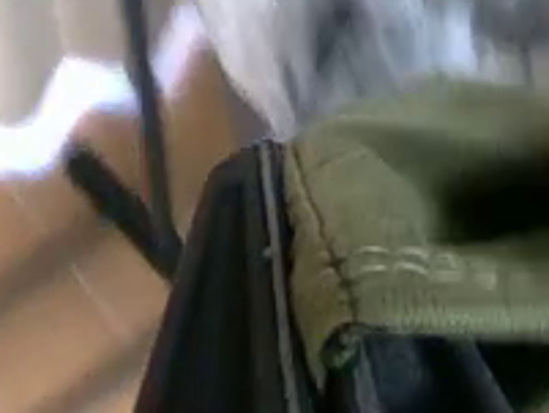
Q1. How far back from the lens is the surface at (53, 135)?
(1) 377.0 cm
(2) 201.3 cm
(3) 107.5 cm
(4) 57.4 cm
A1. (3) 107.5 cm

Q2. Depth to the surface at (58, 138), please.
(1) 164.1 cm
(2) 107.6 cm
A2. (2) 107.6 cm

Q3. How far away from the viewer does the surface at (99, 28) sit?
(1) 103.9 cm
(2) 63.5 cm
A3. (1) 103.9 cm

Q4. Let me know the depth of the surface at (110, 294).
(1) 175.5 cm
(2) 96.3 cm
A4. (2) 96.3 cm

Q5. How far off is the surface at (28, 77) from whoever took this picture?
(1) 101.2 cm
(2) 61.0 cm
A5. (1) 101.2 cm

